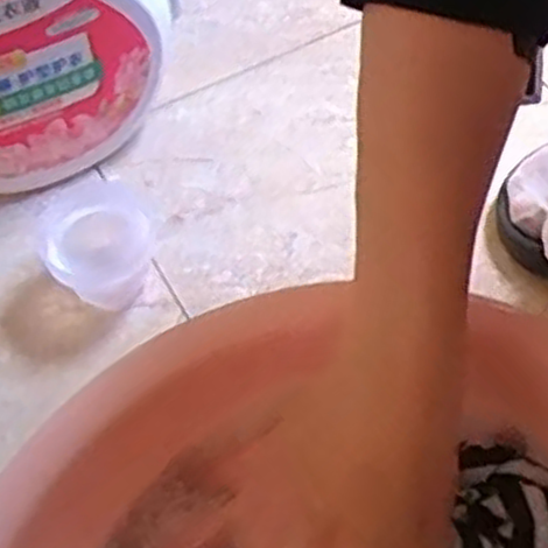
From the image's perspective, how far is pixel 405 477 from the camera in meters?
0.336

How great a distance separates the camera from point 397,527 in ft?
1.102

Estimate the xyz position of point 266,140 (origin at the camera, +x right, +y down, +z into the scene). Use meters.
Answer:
(-0.005, -0.091, 0.585)

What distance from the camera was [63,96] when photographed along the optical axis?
1.681 feet

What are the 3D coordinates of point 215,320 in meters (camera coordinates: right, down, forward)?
(-0.025, 0.019, 0.389)

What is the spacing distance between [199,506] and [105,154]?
26.5cm

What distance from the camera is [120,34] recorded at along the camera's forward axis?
501 millimetres

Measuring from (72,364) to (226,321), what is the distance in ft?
0.487

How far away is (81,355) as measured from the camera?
0.506 meters

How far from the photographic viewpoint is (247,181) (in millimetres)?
567

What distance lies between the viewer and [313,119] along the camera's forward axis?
1.938 feet

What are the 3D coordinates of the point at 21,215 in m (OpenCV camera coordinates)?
(-0.157, -0.039, 0.557)

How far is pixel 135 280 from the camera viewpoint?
0.518 metres

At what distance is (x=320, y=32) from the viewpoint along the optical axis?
63.5 centimetres
